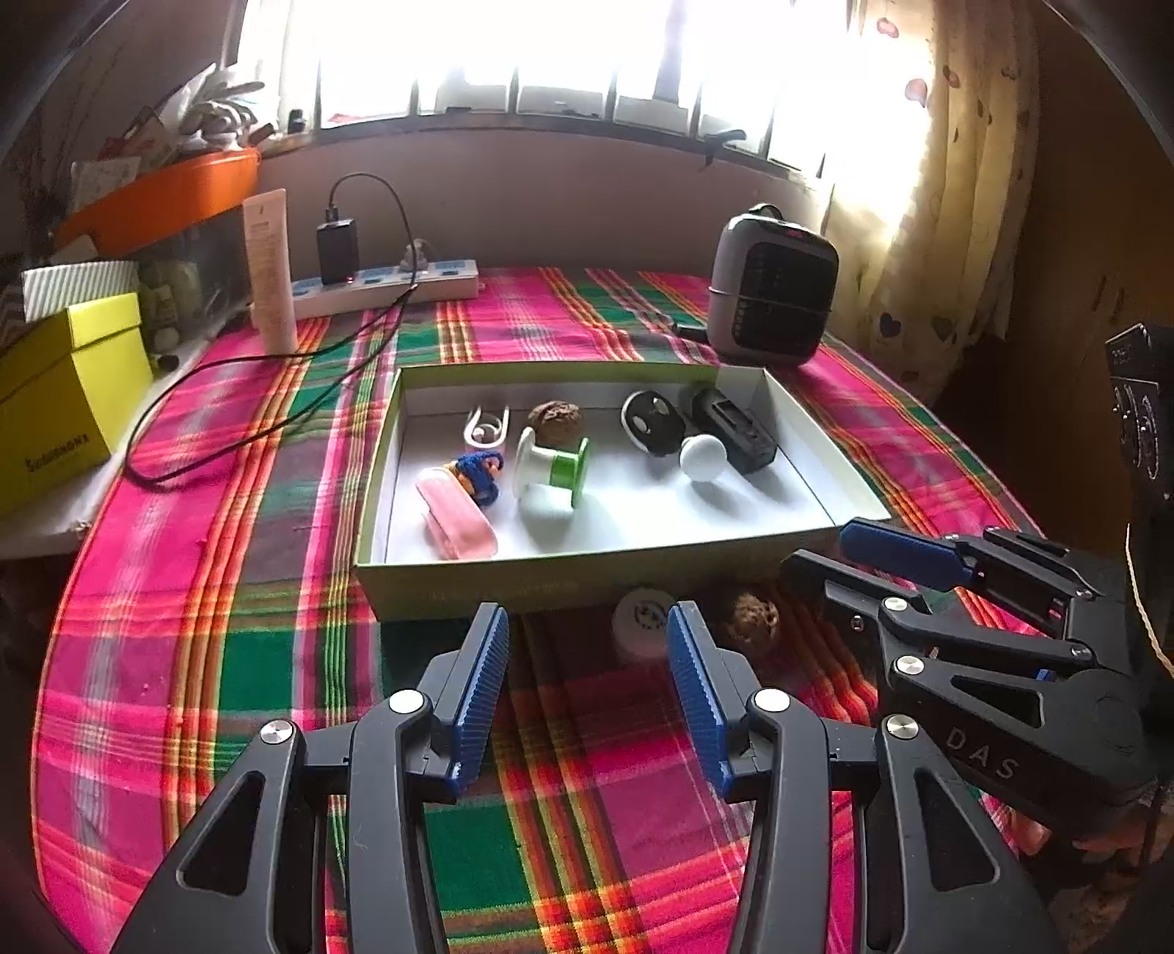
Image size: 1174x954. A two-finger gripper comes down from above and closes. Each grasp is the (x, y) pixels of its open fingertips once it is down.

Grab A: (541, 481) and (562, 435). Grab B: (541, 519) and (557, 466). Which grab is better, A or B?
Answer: B

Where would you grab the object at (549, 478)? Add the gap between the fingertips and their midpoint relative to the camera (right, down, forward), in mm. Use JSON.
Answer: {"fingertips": [[486, 491], [609, 492]], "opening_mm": 59, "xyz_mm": [-18, -4, 215]}

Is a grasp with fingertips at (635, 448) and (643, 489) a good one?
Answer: No

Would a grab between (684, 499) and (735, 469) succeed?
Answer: No

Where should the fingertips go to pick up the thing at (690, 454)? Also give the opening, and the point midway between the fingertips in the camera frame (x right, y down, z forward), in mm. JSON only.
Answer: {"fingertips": [[665, 449], [736, 496]], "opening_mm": 50, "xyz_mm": [62, -15, 244]}

